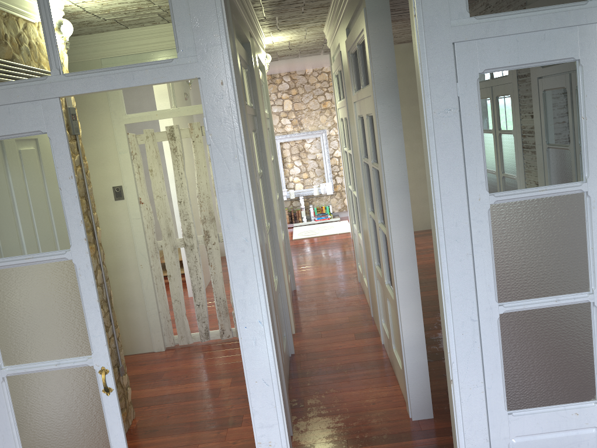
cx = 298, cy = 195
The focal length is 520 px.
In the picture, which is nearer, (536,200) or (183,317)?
(536,200)

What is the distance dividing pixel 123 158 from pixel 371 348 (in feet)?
9.12

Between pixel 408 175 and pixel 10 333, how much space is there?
700cm

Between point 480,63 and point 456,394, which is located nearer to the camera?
point 480,63

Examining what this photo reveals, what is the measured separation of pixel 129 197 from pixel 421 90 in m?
3.53

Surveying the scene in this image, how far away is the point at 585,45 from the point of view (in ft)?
6.06

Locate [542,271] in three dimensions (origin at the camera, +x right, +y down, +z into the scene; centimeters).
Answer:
(93, 29, 198)

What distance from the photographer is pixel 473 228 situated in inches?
76.3

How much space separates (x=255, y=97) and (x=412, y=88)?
4.55 m

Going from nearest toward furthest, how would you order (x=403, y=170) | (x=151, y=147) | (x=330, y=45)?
(x=403, y=170), (x=151, y=147), (x=330, y=45)

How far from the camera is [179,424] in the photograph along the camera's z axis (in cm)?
364

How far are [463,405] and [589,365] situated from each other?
52cm

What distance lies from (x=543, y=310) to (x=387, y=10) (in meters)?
1.85

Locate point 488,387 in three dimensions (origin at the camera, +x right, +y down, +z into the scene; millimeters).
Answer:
(744, 754, 2024)

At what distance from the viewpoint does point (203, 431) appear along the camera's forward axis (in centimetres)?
351

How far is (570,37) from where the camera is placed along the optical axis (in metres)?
1.84

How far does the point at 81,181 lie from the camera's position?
136 inches

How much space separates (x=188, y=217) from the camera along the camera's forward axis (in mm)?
4843

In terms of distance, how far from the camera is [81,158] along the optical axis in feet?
11.3

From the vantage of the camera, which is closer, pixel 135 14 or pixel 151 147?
pixel 135 14

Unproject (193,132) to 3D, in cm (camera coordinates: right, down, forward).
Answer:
(-96, -57, 473)

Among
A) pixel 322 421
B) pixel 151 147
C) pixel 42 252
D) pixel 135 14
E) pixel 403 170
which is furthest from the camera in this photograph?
pixel 151 147

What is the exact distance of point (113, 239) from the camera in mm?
4838
